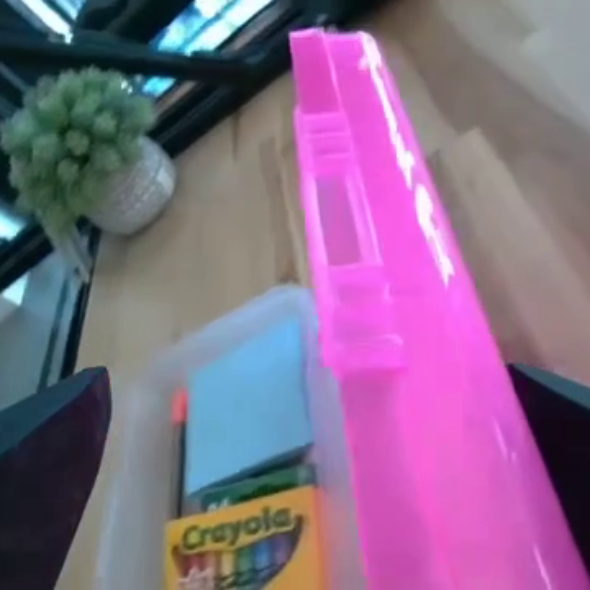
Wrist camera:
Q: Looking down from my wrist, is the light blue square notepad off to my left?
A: Yes
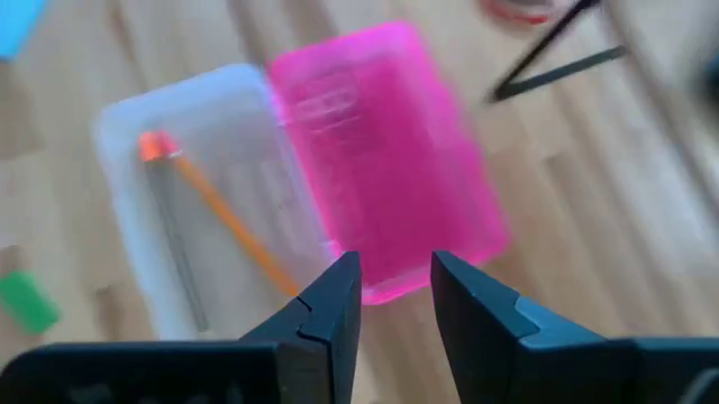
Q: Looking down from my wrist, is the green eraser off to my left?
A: Yes
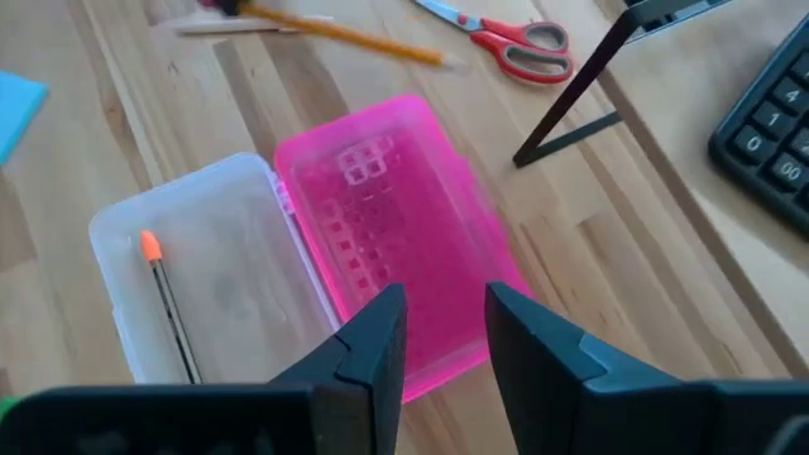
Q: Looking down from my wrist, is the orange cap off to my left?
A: Yes
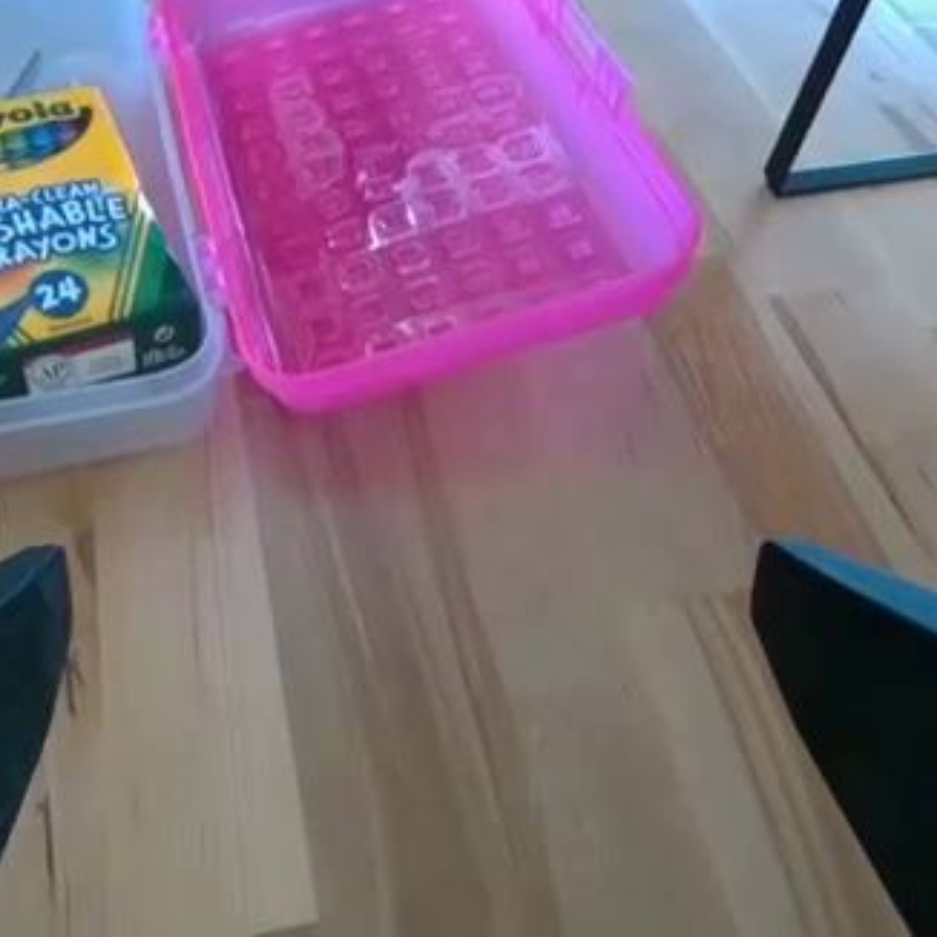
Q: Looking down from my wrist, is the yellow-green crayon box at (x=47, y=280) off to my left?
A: Yes
